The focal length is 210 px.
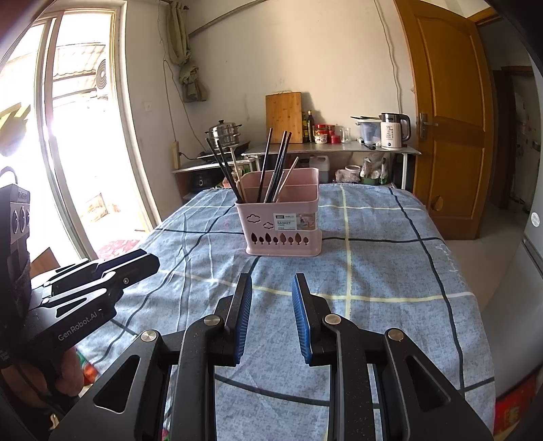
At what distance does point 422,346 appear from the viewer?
0.582ft

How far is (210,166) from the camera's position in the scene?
1.454 metres

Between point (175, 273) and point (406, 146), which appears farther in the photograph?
point (406, 146)

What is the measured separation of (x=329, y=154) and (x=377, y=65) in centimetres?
92.1

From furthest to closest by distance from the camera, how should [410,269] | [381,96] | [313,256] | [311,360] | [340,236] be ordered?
[381,96] → [340,236] → [313,256] → [410,269] → [311,360]

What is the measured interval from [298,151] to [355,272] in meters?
1.103

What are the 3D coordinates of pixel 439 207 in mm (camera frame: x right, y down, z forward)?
(1309, -160, 1214)

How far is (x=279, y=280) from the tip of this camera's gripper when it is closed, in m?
0.214

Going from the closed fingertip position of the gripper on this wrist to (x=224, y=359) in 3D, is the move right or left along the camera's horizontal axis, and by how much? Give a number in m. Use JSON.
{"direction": "left", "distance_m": 0.018}

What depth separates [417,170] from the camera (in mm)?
1157

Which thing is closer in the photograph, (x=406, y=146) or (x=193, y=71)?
(x=406, y=146)

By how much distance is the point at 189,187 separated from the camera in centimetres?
175.5

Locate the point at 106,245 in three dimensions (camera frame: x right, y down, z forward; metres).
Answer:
(-2.104, 0.226, 2.074)

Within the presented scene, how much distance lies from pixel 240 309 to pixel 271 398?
0.558ft

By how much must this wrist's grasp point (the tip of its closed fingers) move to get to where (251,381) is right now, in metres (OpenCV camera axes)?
(-0.022, 0.141, 0.064)

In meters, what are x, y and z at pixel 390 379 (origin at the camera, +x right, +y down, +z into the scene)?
(0.040, 0.050, 0.047)

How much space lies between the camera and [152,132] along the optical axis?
1.305 meters

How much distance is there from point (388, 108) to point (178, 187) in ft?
6.193

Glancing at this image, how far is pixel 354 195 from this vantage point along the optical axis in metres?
0.578

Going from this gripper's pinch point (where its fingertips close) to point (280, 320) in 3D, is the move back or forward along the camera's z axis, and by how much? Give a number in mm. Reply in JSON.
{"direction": "forward", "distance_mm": 139}

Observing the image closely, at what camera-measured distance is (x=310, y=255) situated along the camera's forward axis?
0.379m

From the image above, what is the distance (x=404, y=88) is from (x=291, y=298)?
1829mm

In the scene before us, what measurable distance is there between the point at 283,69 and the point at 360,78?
2.089 ft

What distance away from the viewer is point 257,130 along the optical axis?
1.709 m

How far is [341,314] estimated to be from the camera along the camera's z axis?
10.05 inches

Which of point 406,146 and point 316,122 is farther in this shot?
point 316,122

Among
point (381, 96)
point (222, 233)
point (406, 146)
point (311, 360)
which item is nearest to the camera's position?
point (311, 360)
